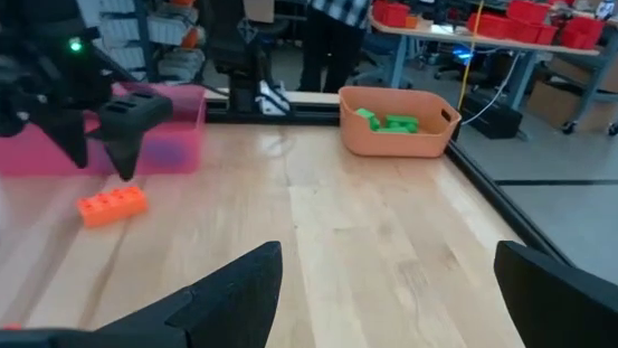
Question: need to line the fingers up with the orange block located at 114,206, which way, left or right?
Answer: Left.

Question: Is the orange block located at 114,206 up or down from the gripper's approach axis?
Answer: Down.

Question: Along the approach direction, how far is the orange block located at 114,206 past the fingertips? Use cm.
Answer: About 27.1 cm.

